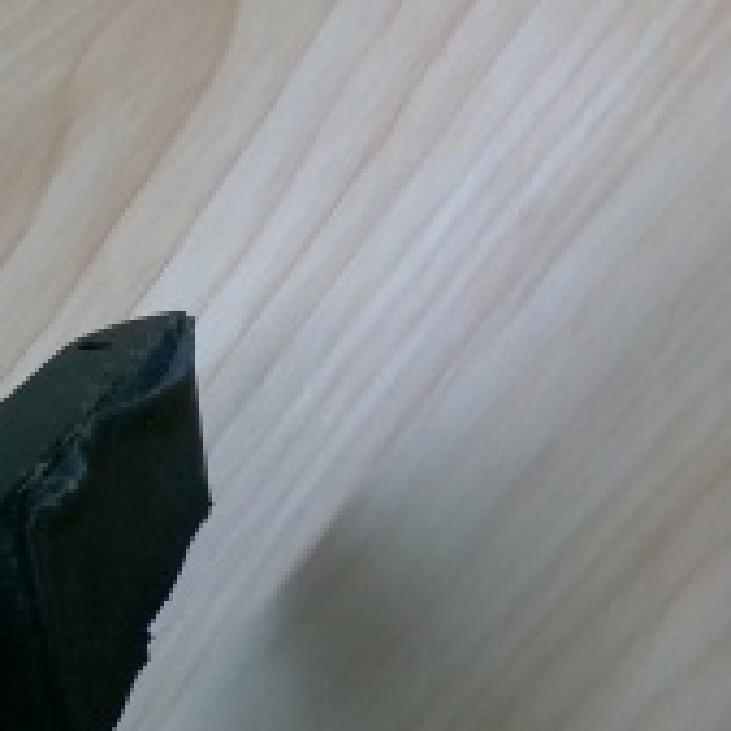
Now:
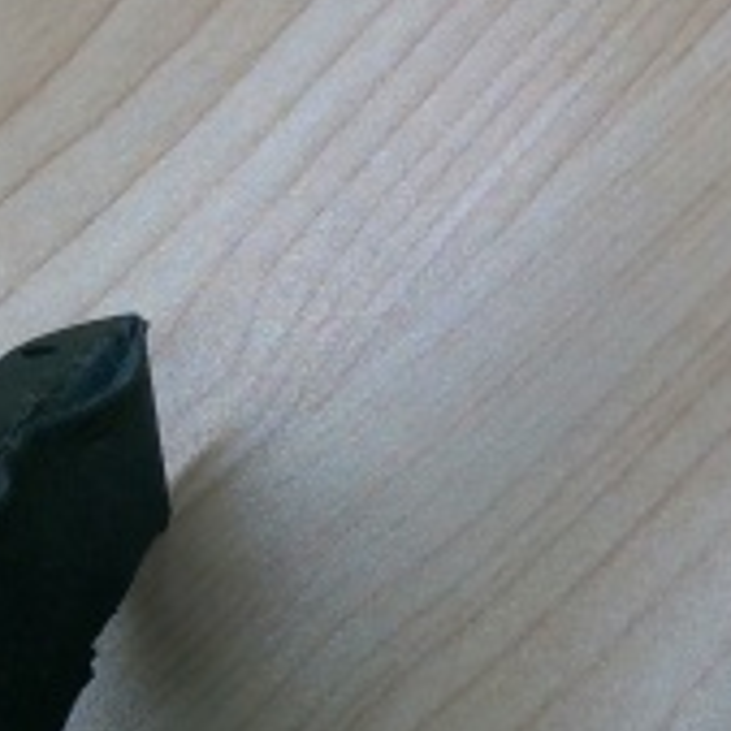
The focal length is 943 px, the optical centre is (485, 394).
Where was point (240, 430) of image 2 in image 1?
out of view
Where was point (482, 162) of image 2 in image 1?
[324, 435]
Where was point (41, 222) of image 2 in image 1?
out of view
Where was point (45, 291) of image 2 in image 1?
out of view
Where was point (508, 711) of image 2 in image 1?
out of view
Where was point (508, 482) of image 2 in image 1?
out of view
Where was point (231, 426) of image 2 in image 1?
out of view
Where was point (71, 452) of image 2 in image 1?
on the gripper
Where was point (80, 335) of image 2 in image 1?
on the gripper
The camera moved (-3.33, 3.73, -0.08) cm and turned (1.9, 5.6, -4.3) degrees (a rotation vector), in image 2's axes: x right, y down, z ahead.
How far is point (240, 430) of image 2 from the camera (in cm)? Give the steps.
In image 1: out of view, so can't triangulate
Depth by eye ≈ 10.7 cm
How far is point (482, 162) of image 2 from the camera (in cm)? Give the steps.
In image 1: (324, 435)
Lens distortion: small
Without the rotation = (324, 435) rotated by (-1.9, -5.6, 4.3) degrees = (223, 452)
Disparity in y = 452 - 162 = 290 px
Pixels from centre = 452 - 394 = 58 px
Depth = (focal length * move down - pixels from centre * move ahead) / disparity = (943 * 3.73 - 58 * (-0.08)) / 290 = (3517.39 - (-4.64)) / 290 = 3522.03 / 290 = 12.1 cm
